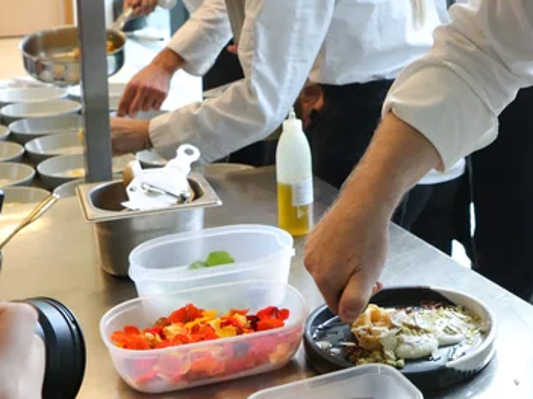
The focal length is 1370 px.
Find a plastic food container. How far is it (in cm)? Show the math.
Position in the image: (209, 351)
Endpoints: (111, 354), (305, 319)
Size in pixels = √((305 − 111)² + (354 − 319)²) = 197 px
Actual size ≈ 21.6 cm
Depth = focal length × actual size ÷ size in pixels = 1370 × 21.6 ÷ 197 = 150.2 cm
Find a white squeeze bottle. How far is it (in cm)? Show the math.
Position in the image: (294, 180)
Endpoints: (291, 112), (297, 235)
Size in pixels = √((297 − 291)² + (235 − 112)²) = 123 px
Actual size ≈ 17.0 cm
Depth = focal length × actual size ÷ size in pixels = 1370 × 17.0 ÷ 123 = 189.3 cm
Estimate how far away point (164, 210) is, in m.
1.75
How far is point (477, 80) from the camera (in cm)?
166.4
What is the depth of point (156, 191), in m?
1.79
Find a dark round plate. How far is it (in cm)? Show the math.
Position in the image: (415, 369)
Endpoints: (305, 336), (494, 345)
Size in pixels = √((494 − 305)² + (345 − 336)²) = 189 px
Actual size ≈ 20.7 cm
Depth = focal length × actual size ÷ size in pixels = 1370 × 20.7 ÷ 189 = 150.0 cm
